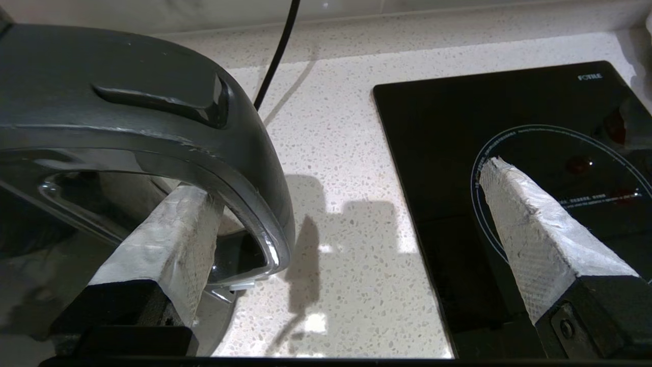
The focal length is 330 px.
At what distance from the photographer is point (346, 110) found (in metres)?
0.362

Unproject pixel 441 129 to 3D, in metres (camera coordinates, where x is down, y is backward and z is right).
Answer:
(-0.063, -0.352, 0.122)

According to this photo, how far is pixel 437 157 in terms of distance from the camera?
0.337 metres

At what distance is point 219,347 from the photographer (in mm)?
256

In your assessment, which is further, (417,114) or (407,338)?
(417,114)

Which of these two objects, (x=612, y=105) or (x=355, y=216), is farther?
(x=612, y=105)

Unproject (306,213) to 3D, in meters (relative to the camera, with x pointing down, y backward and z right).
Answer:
(0.023, -0.308, -0.018)

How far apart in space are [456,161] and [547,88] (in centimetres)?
16.6

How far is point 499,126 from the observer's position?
0.358 metres

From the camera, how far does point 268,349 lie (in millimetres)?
257

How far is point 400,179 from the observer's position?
325 mm

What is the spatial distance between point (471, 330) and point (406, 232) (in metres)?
0.094

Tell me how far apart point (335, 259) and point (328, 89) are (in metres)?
0.193

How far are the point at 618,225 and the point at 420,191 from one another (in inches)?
7.47

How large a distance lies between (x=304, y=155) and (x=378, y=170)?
7.5 centimetres

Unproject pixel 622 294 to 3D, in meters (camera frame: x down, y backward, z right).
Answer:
(0.022, -0.069, 0.062)

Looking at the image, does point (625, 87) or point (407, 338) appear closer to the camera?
point (407, 338)

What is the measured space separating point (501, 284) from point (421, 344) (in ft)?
0.289

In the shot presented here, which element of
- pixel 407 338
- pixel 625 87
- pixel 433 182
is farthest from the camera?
pixel 625 87

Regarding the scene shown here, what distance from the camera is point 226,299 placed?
0.845 ft

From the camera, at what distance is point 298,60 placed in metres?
0.387

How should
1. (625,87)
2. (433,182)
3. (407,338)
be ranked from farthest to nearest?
1. (625,87)
2. (433,182)
3. (407,338)

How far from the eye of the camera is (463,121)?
35.9cm
